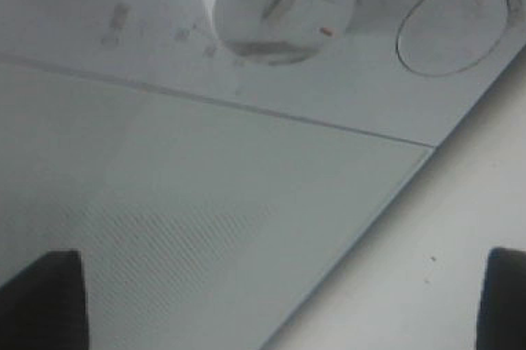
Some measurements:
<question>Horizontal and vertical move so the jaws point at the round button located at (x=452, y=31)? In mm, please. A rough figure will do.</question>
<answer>right: 54 mm and up: 24 mm</answer>
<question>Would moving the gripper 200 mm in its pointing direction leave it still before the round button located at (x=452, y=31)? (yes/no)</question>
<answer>no</answer>
